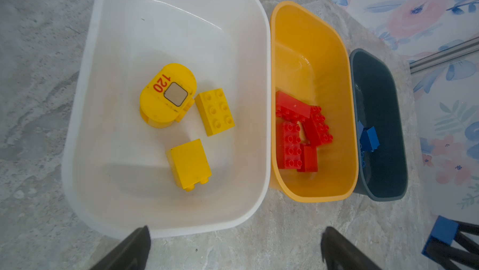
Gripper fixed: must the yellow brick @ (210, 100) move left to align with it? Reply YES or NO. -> NO
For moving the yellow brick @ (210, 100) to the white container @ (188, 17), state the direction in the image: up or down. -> up
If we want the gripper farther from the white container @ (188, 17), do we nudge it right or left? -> right
